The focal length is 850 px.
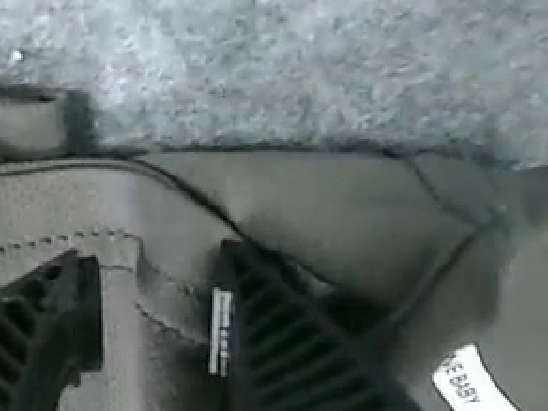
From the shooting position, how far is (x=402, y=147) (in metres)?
0.141

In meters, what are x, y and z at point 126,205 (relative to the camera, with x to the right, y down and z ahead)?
(-0.023, 0.000, 0.131)

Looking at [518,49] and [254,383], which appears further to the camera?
[518,49]

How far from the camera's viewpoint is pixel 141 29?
12.4 cm

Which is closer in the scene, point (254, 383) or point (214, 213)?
point (254, 383)

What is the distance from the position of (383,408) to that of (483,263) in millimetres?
44

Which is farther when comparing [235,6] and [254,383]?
[235,6]

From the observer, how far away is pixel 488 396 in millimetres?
163

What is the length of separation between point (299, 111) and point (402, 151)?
1.8 centimetres

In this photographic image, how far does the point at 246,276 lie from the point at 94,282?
23 millimetres

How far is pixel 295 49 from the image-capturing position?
0.424 feet

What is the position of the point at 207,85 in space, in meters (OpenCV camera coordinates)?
(-0.010, -0.019, 0.132)

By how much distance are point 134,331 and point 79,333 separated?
16 mm

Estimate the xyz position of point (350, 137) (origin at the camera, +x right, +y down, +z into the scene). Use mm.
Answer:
(12, -11, 139)

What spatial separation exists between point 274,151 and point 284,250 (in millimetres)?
16

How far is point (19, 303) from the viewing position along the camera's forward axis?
0.371ft

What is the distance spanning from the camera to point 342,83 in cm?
13.4

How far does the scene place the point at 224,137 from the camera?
0.136m

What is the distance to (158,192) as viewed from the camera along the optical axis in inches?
5.16

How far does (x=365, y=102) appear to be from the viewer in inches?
5.38
